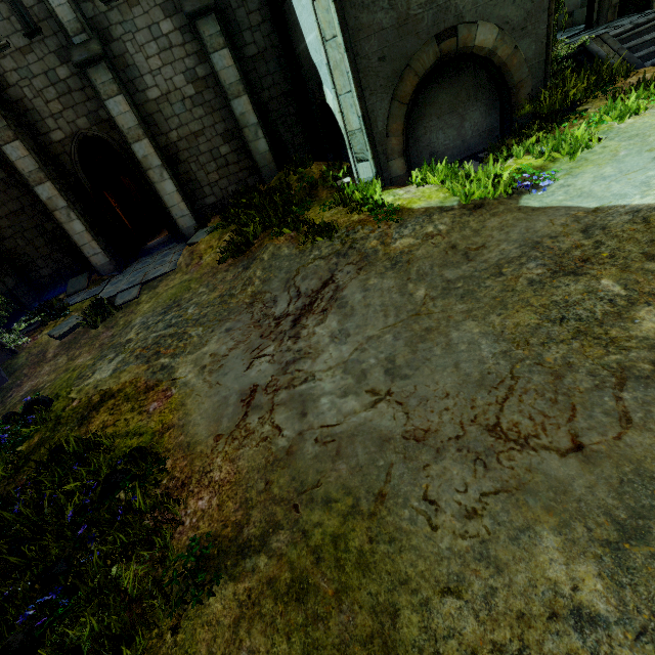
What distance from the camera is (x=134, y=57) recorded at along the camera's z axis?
9.44 meters

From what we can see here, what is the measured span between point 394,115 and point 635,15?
8.33 m

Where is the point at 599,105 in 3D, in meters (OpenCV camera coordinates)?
(5.82, -4.74, 7.01)

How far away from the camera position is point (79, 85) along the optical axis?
9.50m

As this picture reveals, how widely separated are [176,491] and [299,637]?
195 cm

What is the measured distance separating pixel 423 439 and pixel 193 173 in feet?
37.9

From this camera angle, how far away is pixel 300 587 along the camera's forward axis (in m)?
2.49

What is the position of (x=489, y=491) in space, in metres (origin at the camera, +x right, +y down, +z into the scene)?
(1.27, 1.29, 2.56)

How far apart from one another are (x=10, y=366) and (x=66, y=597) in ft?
27.6

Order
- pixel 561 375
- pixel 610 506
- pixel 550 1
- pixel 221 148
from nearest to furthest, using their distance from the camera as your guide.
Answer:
pixel 610 506 < pixel 561 375 < pixel 550 1 < pixel 221 148

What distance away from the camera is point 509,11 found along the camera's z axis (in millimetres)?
6609

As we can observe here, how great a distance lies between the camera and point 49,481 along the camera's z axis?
166 inches

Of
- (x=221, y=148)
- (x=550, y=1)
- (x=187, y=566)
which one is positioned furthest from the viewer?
(x=221, y=148)

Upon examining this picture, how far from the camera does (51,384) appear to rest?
23.0ft

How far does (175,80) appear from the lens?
984 centimetres

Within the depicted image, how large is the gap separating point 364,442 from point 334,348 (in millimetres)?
1539

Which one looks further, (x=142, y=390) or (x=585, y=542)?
(x=142, y=390)

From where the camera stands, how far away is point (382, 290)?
5168 millimetres

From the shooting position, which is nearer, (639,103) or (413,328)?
(413,328)

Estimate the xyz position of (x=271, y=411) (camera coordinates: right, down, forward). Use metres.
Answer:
(-0.68, 1.02, 3.97)

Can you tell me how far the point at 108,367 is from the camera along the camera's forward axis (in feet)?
20.6

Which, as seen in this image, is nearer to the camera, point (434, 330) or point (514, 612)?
point (514, 612)

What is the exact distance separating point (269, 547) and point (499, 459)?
2.07 m
